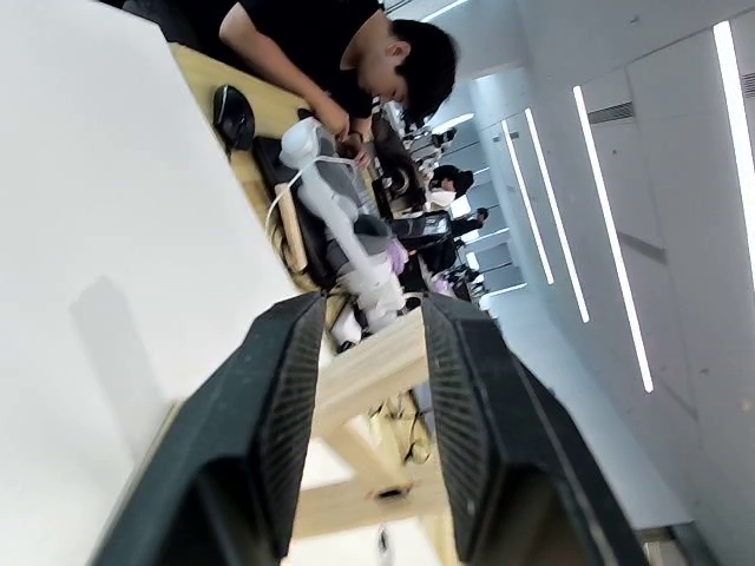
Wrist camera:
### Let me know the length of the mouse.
Around 8.9 centimetres

